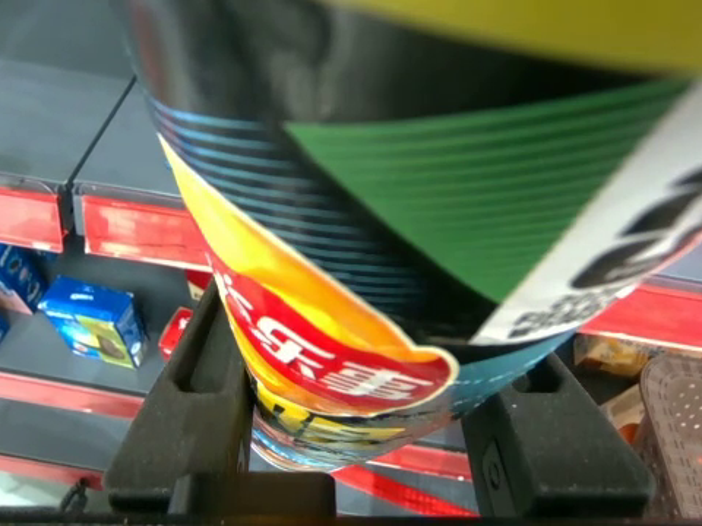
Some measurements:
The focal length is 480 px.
Q1. Which one's nearer, the surface at 65,313 or the surface at 117,54?
A1. surface at 117,54

Q2. Less than 1400 mm from the camera: is that where the surface at 12,348 is?
A2. yes

Q3. Work out whether the surface at 16,440 or the surface at 660,300 is the more distant one.
A3. surface at 16,440

Q4. Camera distance of the surface at 69,139 in mm? No need to be exact. Leave out the unit.
A4. 332

Q5. How far back from the lens is the surface at 170,186 in mm? No need to be exact. Leave out the unit.
A5. 316

